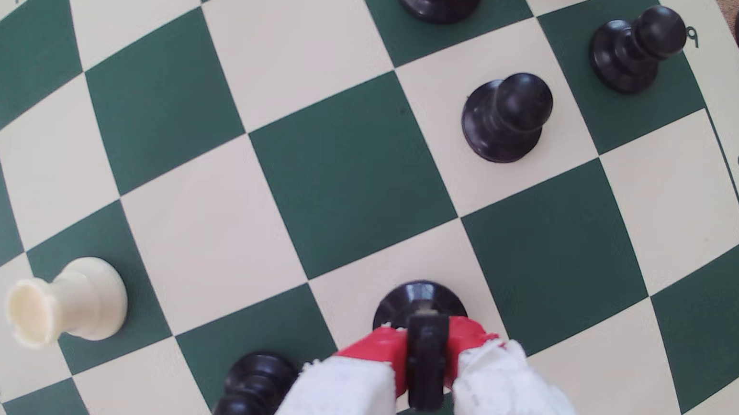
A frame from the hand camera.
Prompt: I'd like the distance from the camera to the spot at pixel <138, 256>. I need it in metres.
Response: 0.136 metres.

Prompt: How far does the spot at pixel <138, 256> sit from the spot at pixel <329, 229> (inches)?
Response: 1.9 inches.

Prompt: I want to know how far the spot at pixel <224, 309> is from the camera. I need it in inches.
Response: 5.3 inches.

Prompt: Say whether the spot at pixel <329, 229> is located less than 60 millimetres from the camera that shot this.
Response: No.

